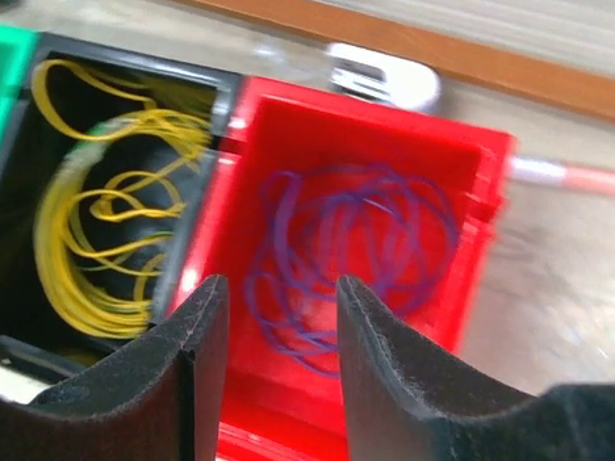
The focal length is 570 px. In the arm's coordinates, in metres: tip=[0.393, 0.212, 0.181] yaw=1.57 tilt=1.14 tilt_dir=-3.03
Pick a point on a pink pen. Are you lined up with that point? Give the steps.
Pink pen: pixel (534, 170)
Where the gripper would land, going straight down: (362, 324)
Offset right in the picture ≈ 0.093 m
Offset up in the picture ≈ 0.077 m
Picture right, in the arm's axes = (cos(yaw), sin(yaw)) = (cos(1.57), sin(1.57)) = (0.001, 1.000)
Picture up, in the arm's axes = (-sin(yaw), cos(yaw)) = (-1.000, 0.001)
Move = offset right · picture right + offset up · picture up = 0.093 · (0.001, 1.000) + 0.077 · (-1.000, 0.001) = (-0.077, 0.093) m
Goal = tip + move = (0.393, 0.212) + (-0.077, 0.093) = (0.316, 0.305) m
Distance to move = √((-0.077)² + 0.093²) = 0.121 m
Lined up (within 0.02 m)? 0.121 ≥ 0.02, so no
